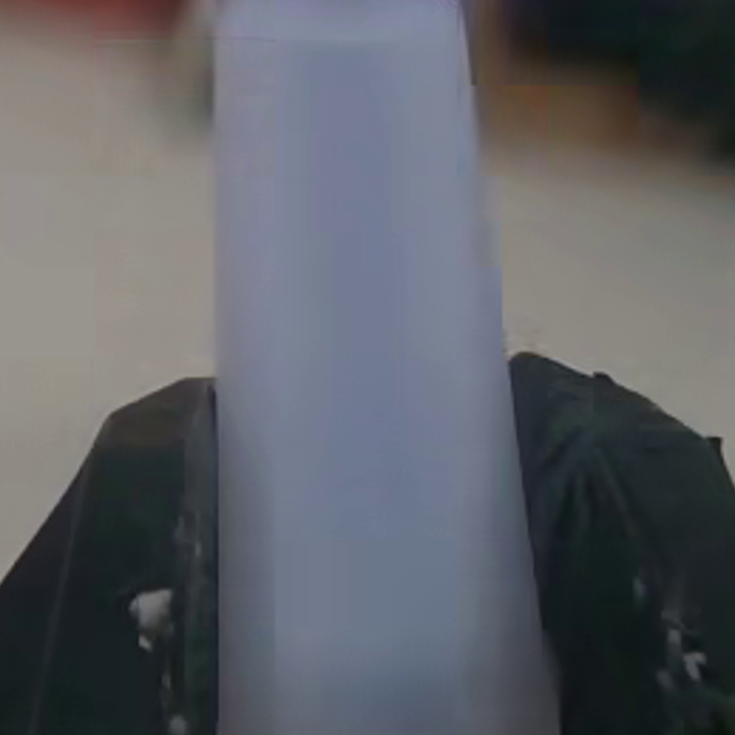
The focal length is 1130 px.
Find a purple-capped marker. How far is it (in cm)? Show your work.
Pixel: (347, 344)
Edges: (215, 316), (499, 313)
Size in the image = sqrt((499 - 215)^2 + (316 - 313)^2) = 284 px
Real size ≈ 2.4 cm
Depth = focal length * real size / size in the image = 1130 * 2.4 / 284 = 9.5 cm
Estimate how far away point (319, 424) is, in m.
0.087
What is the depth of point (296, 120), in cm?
10.2
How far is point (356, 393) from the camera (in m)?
0.088
